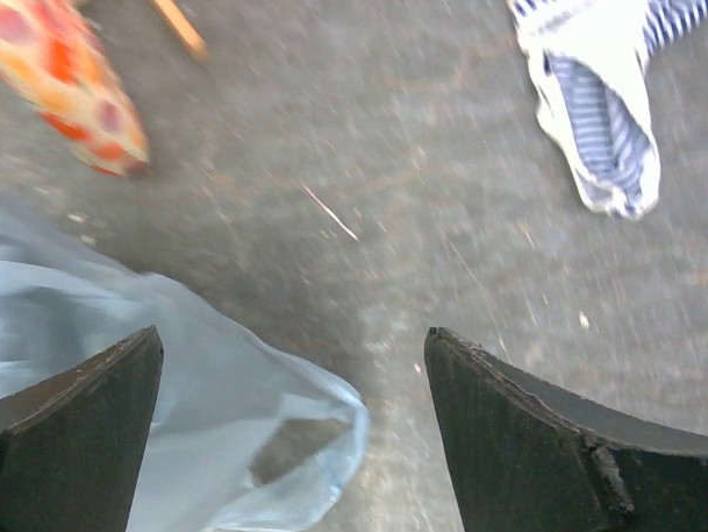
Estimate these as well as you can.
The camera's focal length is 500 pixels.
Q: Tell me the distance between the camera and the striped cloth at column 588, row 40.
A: 43.0 cm from the camera.
